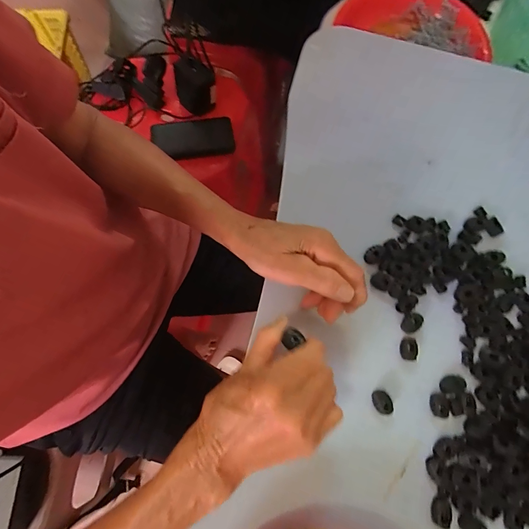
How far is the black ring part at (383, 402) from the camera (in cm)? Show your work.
Edge pixels: (382, 389), (382, 415)
Real size ≈ 2.3 cm
Size in pixels = 415 - 389 = 26 px
Focal length ≈ 320 px
Distance from the camera = focal length × real size / size in pixels = 320 × 2.3 / 26 = 28.3 cm
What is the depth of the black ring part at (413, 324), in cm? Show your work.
Edge pixels: (400, 323), (423, 323)
Real size ≈ 2.2 cm
Size in pixels = 423 - 400 = 23 px
Distance from the camera = focal length × real size / size in pixels = 320 × 2.2 / 23 = 30.6 cm
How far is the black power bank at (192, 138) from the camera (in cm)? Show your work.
Edge pixels: (151, 142), (233, 133)
Real size ≈ 16.4 cm
Size in pixels = √((233 - 151)² + (142 - 133)²) = 82 px
Distance from the camera = focal length × real size / size in pixels = 320 × 16.4 / 82 = 64.0 cm
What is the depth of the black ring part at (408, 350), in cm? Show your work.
Edge pixels: (408, 336), (408, 361)
Real size ≈ 2.4 cm
Size in pixels = 361 - 336 = 25 px
Distance from the camera = focal length × real size / size in pixels = 320 × 2.4 / 25 = 30.7 cm
